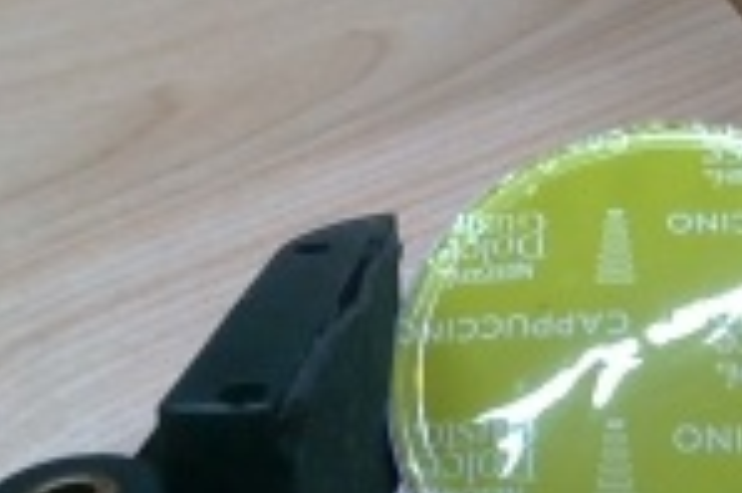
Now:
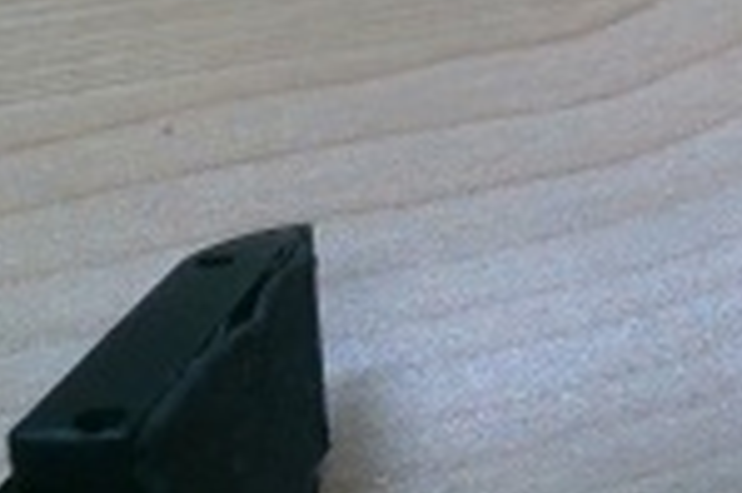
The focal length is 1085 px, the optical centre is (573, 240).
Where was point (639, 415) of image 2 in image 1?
out of view
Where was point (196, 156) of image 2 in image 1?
out of view
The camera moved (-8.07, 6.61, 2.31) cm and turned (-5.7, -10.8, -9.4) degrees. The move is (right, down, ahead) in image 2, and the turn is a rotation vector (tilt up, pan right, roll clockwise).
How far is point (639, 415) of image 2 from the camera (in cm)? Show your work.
In image 1: out of view, so can't triangulate
Depth by eye ≈ 11.0 cm
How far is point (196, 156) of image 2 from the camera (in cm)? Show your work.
In image 1: out of view, so can't triangulate
Depth by eye ≈ 12.5 cm
